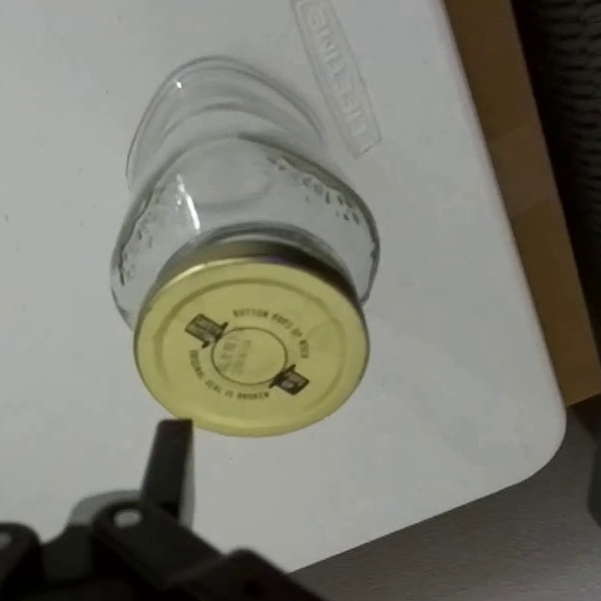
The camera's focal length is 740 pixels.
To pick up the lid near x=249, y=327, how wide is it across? 2.5 inches
